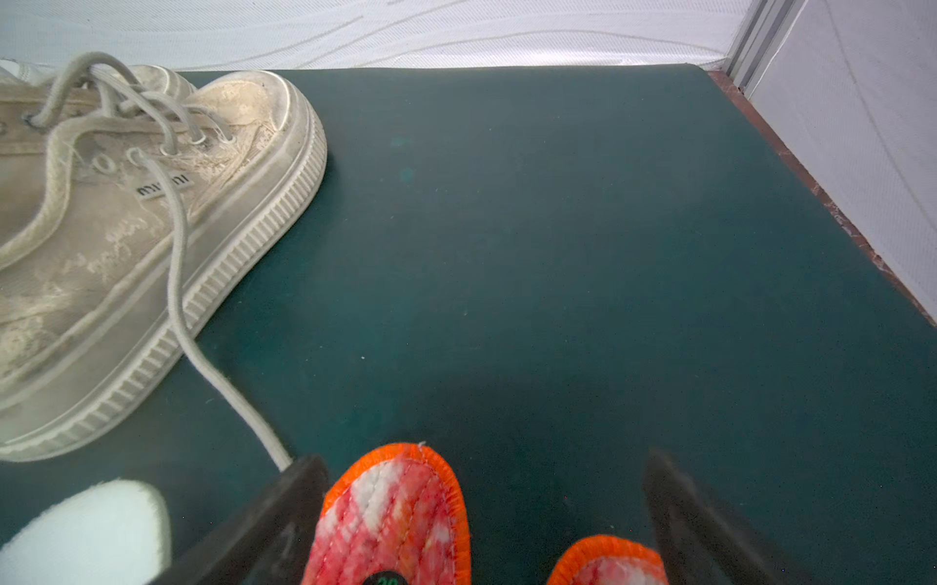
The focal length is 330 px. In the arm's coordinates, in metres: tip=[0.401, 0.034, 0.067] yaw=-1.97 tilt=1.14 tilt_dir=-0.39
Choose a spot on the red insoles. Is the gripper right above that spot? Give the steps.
Red insoles: at (396, 511)
Going straight down, the gripper lands at: (474, 504)
Offset right in the picture: about -0.031 m
Offset up in the picture: about -0.003 m
Picture right, in the arm's axes = (cos(yaw), sin(yaw)) = (cos(-1.97), sin(-1.97)) = (-0.389, -0.921)
Picture up, in the arm's axes = (-sin(yaw), cos(yaw)) = (0.921, -0.389)
Move = offset right * picture right + offset up * picture up = -0.031 * (-0.389, -0.921) + (-0.003) * (0.921, -0.389) = (0.009, 0.030) m
Goal = tip + move = (0.401, 0.034) + (0.009, 0.030) = (0.410, 0.064) m
Length of the move = sqrt(0.009^2 + 0.030^2) = 0.031 m
Lined up (within 0.02 m)? 0.031 >= 0.02, so no
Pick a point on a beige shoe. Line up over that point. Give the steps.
Beige shoe: at (126, 242)
Going straight down, the gripper lands at: (474, 504)
Offset right in the picture: about -0.162 m
Offset up in the picture: about 0.089 m
Picture right, in the arm's axes = (cos(yaw), sin(yaw)) = (cos(-1.97), sin(-1.97)) = (-0.389, -0.921)
Picture up, in the arm's axes = (-sin(yaw), cos(yaw)) = (0.921, -0.389)
Move = offset right * picture right + offset up * picture up = -0.162 * (-0.389, -0.921) + 0.089 * (0.921, -0.389) = (0.145, 0.115) m
Goal = tip + move = (0.401, 0.034) + (0.145, 0.115) = (0.546, 0.149) m
Length of the move = sqrt(0.145^2 + 0.115^2) = 0.185 m
Lined up before moving (within 0.02 m)? 0.185 >= 0.02, so no
